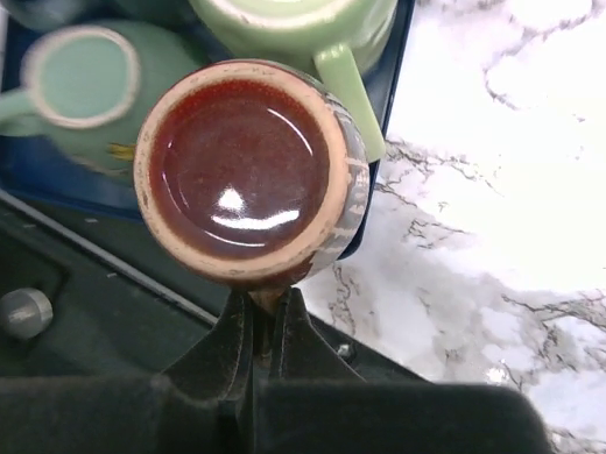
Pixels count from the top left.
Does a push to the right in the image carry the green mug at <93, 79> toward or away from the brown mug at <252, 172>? toward
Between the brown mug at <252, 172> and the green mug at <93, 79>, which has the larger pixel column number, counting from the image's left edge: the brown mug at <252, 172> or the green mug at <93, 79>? the brown mug
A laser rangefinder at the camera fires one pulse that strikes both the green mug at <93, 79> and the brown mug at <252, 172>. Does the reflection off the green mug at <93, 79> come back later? yes
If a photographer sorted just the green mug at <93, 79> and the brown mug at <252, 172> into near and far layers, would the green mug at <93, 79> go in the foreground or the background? the background
